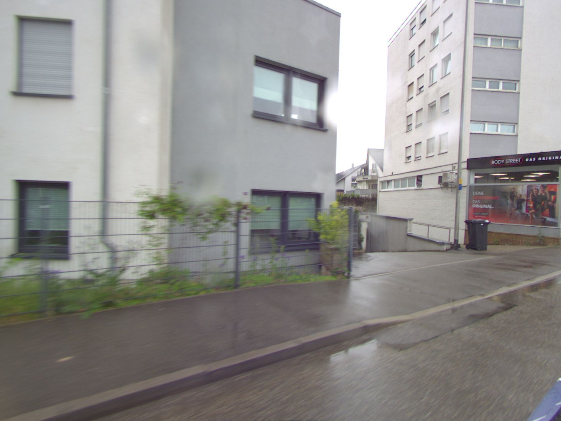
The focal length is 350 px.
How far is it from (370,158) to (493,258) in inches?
1823

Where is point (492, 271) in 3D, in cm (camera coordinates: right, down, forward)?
(480, 132, 777)

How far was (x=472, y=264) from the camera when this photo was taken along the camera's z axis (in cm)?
841

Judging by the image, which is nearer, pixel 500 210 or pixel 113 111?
pixel 113 111

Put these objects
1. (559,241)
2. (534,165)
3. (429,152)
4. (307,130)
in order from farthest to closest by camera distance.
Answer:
(429,152) → (534,165) → (559,241) → (307,130)

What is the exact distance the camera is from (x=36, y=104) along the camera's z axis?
6.38 metres

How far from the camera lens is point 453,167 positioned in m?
18.8

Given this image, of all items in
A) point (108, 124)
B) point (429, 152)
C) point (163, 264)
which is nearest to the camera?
point (108, 124)

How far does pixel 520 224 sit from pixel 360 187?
40056 mm

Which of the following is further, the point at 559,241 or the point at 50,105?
the point at 559,241

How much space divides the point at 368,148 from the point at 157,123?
166ft

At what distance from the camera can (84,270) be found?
649 centimetres

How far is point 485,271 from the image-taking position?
25.1 ft

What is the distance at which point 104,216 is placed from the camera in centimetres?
639

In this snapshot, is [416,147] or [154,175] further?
[416,147]

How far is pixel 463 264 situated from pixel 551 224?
8.97 metres

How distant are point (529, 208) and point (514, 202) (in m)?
0.65

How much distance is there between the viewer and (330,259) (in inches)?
298

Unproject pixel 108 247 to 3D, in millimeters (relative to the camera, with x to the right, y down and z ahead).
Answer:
(-3190, 650, 6563)

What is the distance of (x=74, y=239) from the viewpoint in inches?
257

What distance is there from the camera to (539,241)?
48.2 ft

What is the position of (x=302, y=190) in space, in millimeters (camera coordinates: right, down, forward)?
(544, -469, 8528)

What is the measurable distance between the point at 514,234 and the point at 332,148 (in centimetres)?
1170
